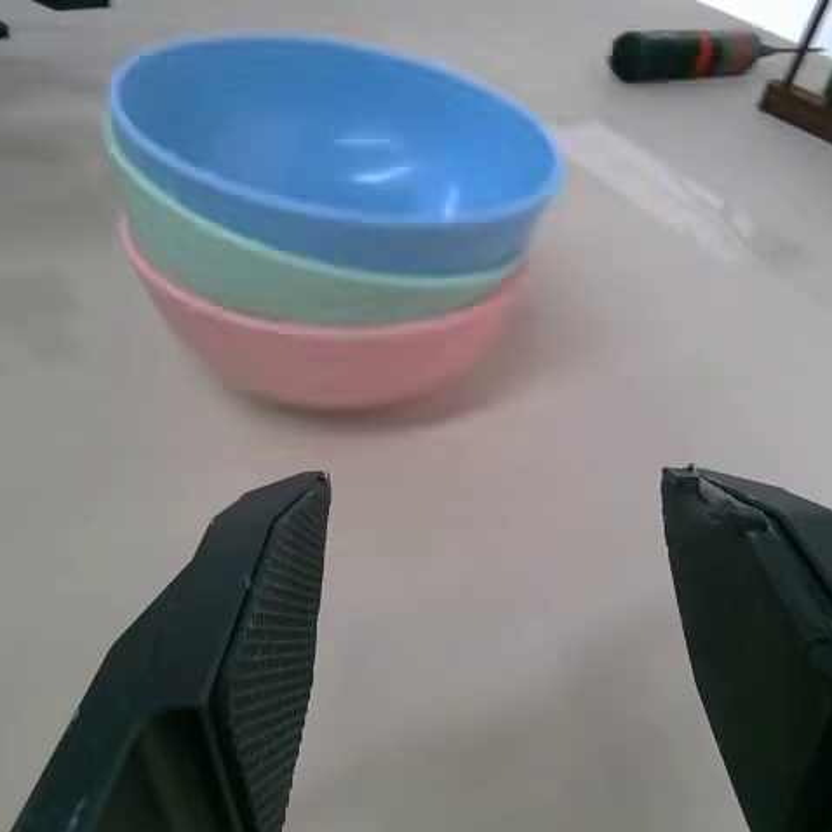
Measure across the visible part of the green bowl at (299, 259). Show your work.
Actual size ≈ 9.8 cm
Edges: (120, 203), (454, 308)
Size in the image = √((454 − 120)² + (308 − 203)²) = 350 px
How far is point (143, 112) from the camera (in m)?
0.206
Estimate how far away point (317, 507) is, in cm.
9.2
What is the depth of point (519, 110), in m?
0.243
